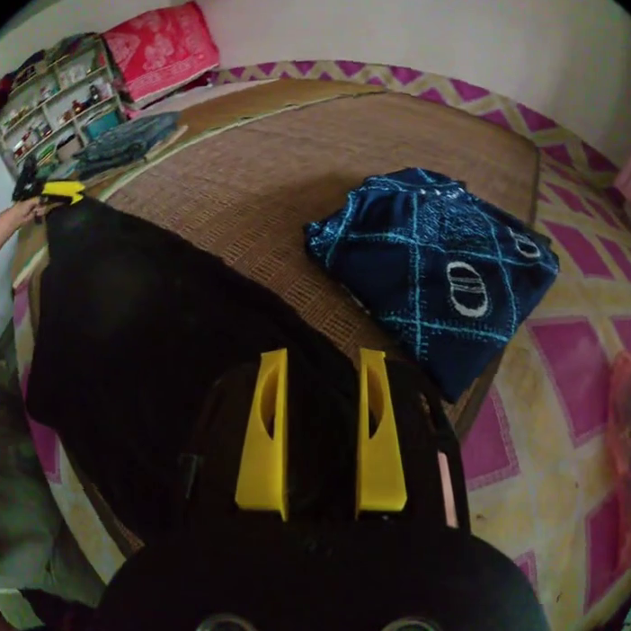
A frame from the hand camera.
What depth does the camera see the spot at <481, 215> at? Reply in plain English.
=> The z-distance from the camera to the spot at <481, 215> is 39.8 cm.
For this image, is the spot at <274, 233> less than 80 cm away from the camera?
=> yes
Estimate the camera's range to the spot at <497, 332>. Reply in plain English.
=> The spot at <497, 332> sits 28.0 cm from the camera.
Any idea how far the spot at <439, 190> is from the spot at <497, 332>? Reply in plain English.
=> The real-world distance between the spot at <439, 190> and the spot at <497, 332> is approximately 29.8 cm.
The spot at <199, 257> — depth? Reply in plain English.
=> Seen from the camera, the spot at <199, 257> lies at a depth of 42.2 cm.
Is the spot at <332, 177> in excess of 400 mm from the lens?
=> yes
